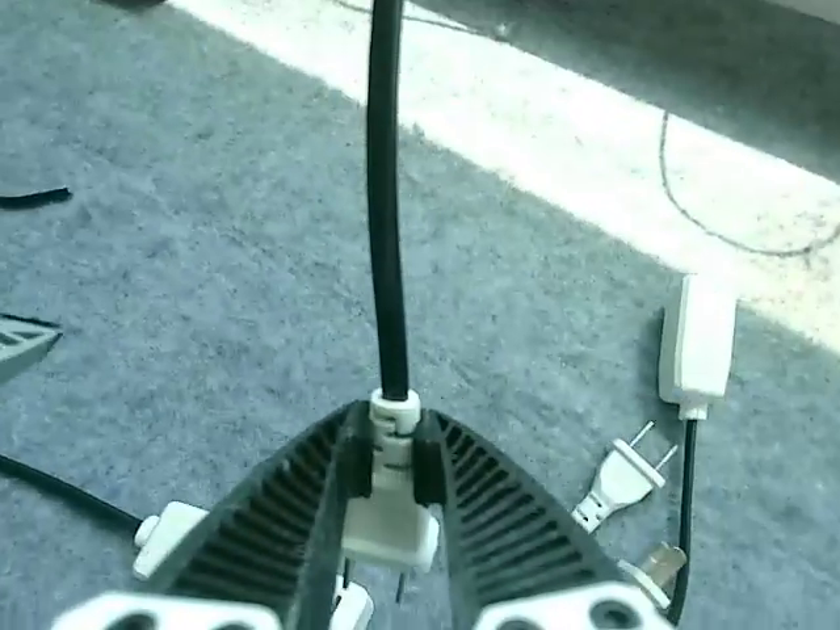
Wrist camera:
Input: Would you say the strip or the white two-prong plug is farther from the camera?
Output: The strip is more distant.
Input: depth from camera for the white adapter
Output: Around 22.9 cm.
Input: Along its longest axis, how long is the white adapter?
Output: About 5.7 cm, I think.
